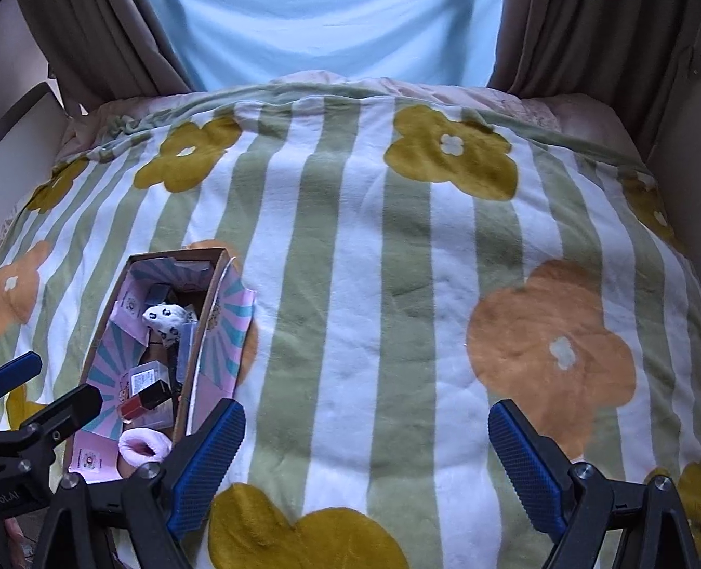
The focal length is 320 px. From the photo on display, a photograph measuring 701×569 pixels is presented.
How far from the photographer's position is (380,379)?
14.85 inches

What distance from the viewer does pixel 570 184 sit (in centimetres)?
44.9

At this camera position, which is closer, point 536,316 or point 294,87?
point 536,316

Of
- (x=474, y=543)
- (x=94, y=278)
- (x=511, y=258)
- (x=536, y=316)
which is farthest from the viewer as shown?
(x=94, y=278)

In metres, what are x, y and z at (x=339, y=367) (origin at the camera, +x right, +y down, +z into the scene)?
(-0.014, 0.103, 0.386)

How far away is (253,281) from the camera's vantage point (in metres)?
0.46

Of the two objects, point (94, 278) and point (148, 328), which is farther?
point (94, 278)

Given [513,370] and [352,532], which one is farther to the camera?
[513,370]

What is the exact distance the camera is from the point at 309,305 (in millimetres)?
434

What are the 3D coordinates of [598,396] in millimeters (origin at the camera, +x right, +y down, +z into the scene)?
(340, 145, 318)

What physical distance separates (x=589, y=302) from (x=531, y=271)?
108 millimetres

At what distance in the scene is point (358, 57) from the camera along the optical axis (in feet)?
2.81

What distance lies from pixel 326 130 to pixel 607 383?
26.53 inches

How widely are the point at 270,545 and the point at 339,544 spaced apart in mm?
81

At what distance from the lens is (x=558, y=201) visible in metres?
0.44

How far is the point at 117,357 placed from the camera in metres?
0.34

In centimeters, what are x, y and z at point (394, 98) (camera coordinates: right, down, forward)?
(9.2, -41.4, 61.5)

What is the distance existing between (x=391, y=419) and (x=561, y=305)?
294mm

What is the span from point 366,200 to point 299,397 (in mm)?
307

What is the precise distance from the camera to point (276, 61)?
877 mm

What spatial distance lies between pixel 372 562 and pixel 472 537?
0.348 feet

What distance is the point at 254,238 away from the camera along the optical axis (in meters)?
0.50

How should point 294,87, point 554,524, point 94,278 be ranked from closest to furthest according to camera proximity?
point 554,524, point 94,278, point 294,87
